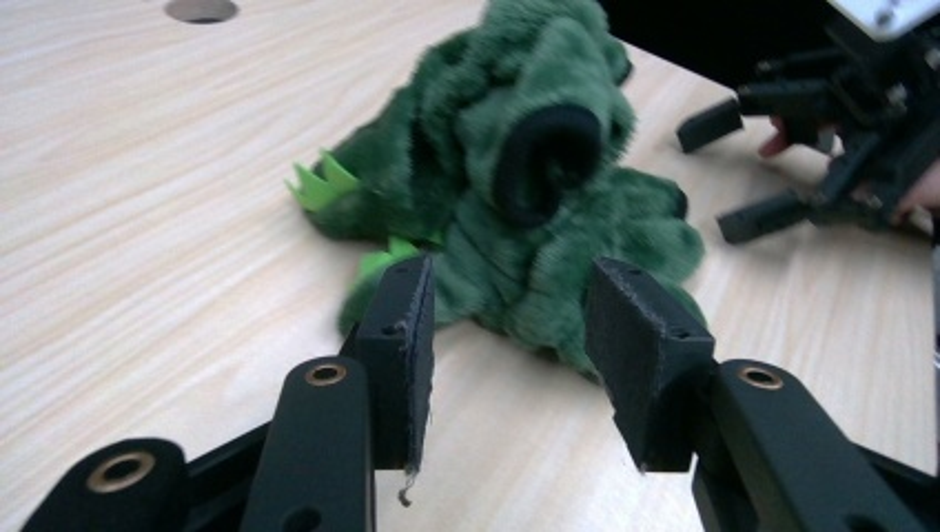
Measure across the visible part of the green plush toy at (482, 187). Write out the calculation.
Real size: about 12.8 cm
Edge pixels: (427, 51), (548, 349)
Apparent size = sqrt((548 - 427)^2 + (349 - 51)^2) = 322 px
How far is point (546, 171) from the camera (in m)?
0.166
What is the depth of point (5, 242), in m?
0.206
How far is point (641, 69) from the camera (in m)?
0.409
